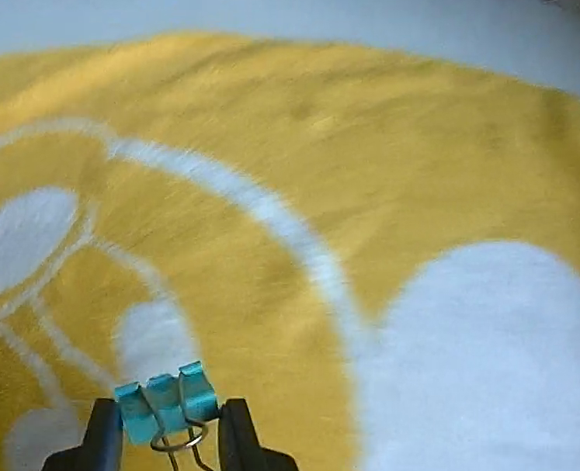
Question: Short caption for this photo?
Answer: Gripper holding a teal binder clip over yellow patterned fabric

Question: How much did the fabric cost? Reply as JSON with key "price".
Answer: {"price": "can't tell from the photo"}

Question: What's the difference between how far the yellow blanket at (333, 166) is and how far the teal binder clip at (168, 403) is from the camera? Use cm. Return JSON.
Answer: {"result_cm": 11.9}

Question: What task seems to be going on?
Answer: Gripping and moving a small item

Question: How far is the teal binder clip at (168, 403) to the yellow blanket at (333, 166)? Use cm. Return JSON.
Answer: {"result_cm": 15.0}

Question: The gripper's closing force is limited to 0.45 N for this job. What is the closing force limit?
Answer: The closing force limit is 0.45 N.

